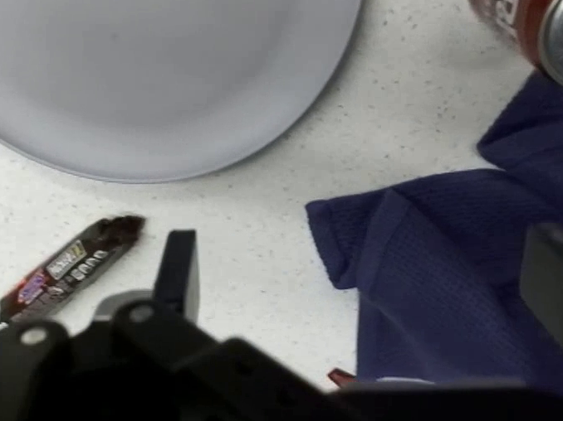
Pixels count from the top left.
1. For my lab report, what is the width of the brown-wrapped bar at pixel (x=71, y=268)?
Approximately 3.2 cm.
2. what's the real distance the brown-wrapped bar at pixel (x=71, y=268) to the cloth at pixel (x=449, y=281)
My estimate is 24.0 cm.
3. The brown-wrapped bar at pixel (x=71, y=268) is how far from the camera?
40.7 cm, roughly.
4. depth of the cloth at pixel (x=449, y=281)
Estimated at 35.1 cm.
